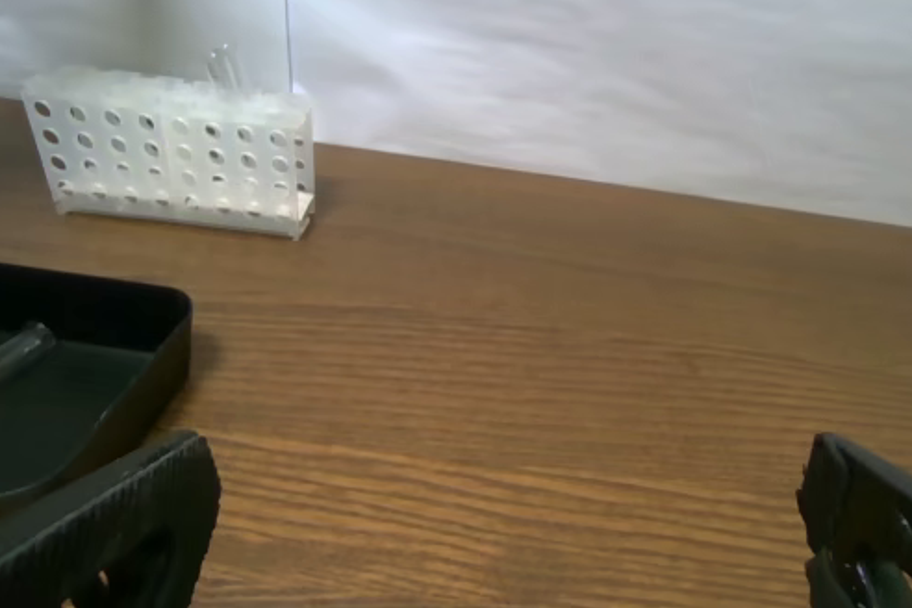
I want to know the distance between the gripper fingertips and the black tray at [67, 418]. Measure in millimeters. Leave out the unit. 292
